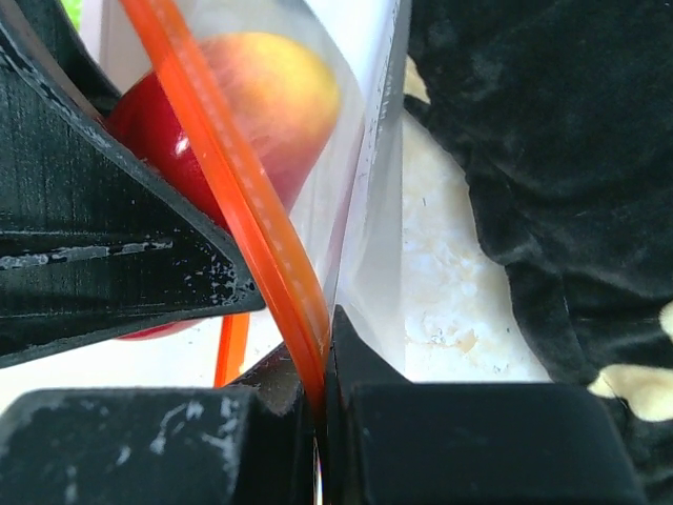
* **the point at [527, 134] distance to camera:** 10.1 inches
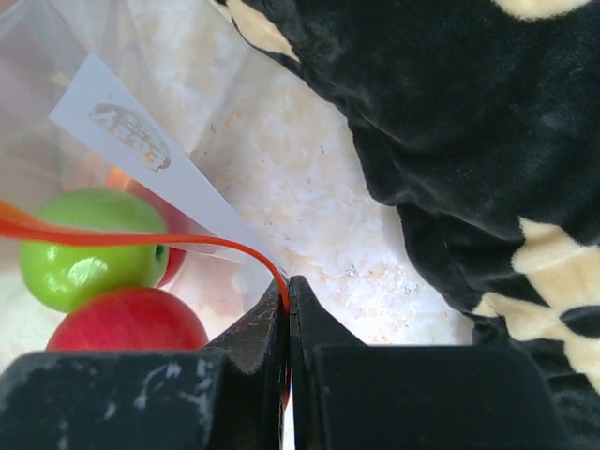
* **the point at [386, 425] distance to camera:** 1.2 inches
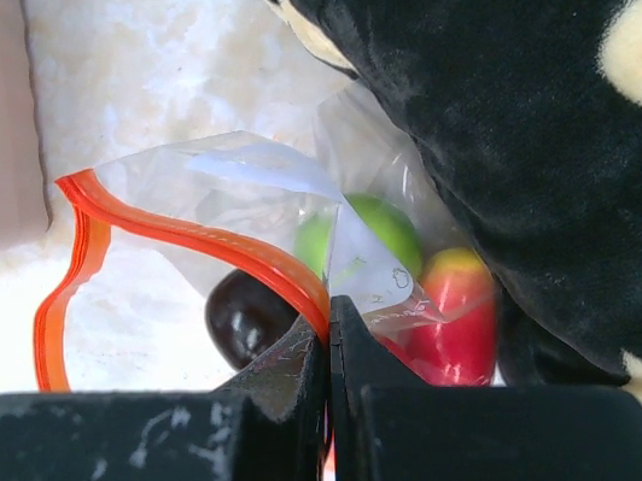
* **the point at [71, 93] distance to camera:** 14.6 inches
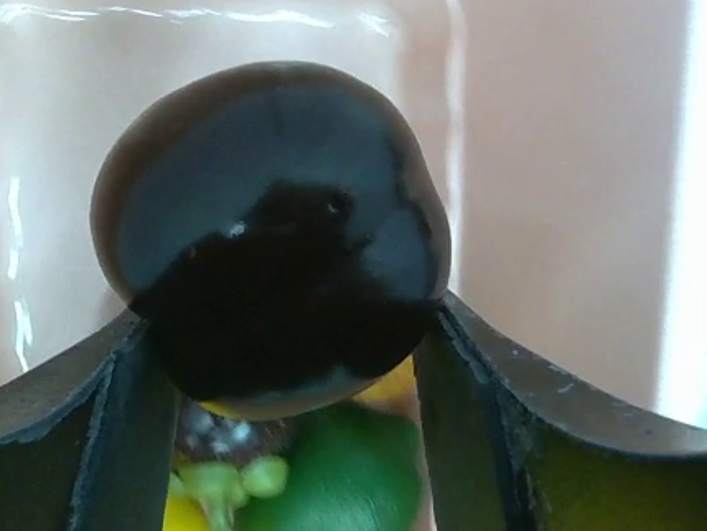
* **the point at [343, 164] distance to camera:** 4.1 inches
